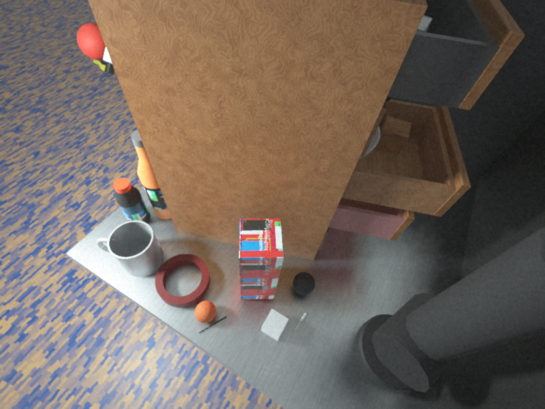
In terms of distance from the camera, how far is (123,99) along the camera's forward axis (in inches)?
77.17

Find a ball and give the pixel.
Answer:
[304,283]

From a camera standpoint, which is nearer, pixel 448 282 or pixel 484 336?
pixel 484 336

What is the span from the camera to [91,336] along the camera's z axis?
1.118m

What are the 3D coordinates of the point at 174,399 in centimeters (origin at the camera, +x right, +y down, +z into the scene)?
(-34.6, 68.9, 102.4)

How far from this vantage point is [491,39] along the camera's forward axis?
28.7 cm

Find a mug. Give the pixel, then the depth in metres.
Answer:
(132, 245), 0.628 metres

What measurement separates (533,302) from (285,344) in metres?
0.407

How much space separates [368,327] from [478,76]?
43.8 cm

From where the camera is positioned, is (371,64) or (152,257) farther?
(152,257)

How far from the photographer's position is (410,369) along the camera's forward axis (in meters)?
0.410

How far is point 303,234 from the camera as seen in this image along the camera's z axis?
570 millimetres

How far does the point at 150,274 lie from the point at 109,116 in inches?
64.65

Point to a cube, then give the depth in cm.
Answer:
(393,135), 53.1 cm

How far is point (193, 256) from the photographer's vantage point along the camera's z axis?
0.609m

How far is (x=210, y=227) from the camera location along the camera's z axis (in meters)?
0.617

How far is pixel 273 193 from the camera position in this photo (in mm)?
485

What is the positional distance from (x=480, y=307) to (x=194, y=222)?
50.0 cm

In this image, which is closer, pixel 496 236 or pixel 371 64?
pixel 371 64

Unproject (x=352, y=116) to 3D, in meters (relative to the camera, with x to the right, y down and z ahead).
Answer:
(0.094, -0.104, 0.340)
